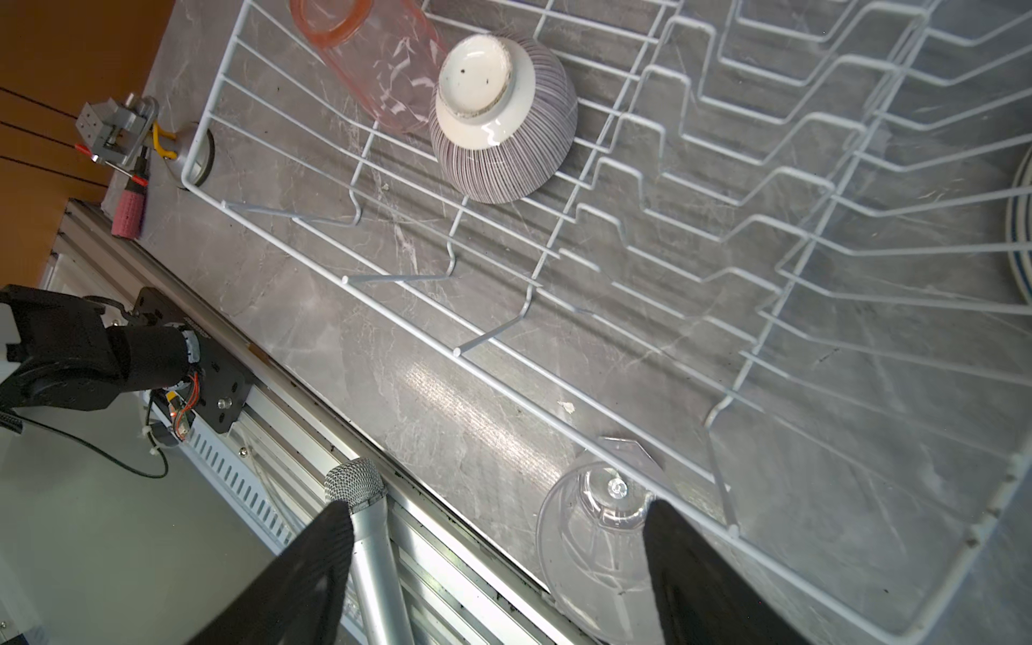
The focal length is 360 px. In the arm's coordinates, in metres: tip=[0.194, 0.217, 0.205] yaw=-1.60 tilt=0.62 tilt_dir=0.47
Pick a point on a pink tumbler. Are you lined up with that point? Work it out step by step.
Pink tumbler: at (374, 38)
Spot straight below the gripper: (581, 398)
Error right in the image ≈ -0.115 m
Error up in the image ≈ 0.224 m
Image right, in the arm's axes = (cos(yaw), sin(yaw)) = (cos(-1.60), sin(-1.60)) = (-0.029, -1.000)
Image up, in the arm's axes = (-sin(yaw), cos(yaw)) = (1.000, -0.029)
Move = error right × image right + error up × image up = -0.115 × (-0.029, -1.000) + 0.224 × (1.000, -0.029) = (0.227, 0.109) m
Goal = tip + move = (0.194, 0.217) + (0.227, 0.109) = (0.421, 0.326) m
Length of the move = √(0.227² + 0.109²) = 0.252 m
Lined up (within 0.02 m)? 0.252 ≥ 0.02, so no
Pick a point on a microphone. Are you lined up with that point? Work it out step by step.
Microphone: at (356, 487)
Spot straight below the gripper: (581, 398)
Error right in the image ≈ -0.176 m
Error up in the image ≈ -0.068 m
Image right, in the arm's axes = (cos(yaw), sin(yaw)) = (cos(-1.60), sin(-1.60)) = (-0.029, -1.000)
Image up, in the arm's axes = (-sin(yaw), cos(yaw)) = (1.000, -0.029)
Move = error right × image right + error up × image up = -0.176 × (-0.029, -1.000) + (-0.068) × (1.000, -0.029) = (-0.063, 0.178) m
Goal = tip + move = (0.194, 0.217) + (-0.063, 0.178) = (0.131, 0.395) m
Length of the move = √((-0.063)² + 0.178²) = 0.189 m
Lined up (within 0.02 m)? 0.189 ≥ 0.02, so no
